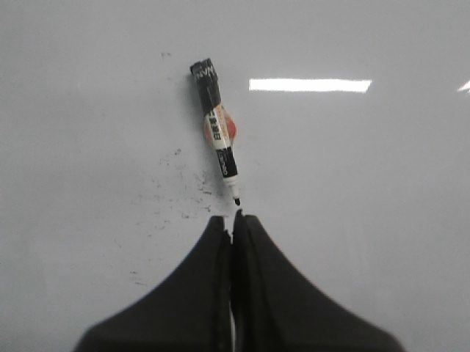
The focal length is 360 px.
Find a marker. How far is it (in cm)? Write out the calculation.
Pixel: (203, 71)
Edges: (200, 62), (239, 204)
Span in pixels = √((239 - 200)² + (204 - 62)²) = 147 px
True span ≈ 13.2 cm
Distance from the camera = focal length · true span / span in pixels = 360 · 13.2 / 147 = 32.3 cm
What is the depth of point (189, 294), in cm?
7.2
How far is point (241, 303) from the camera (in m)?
0.096
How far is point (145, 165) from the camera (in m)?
0.349
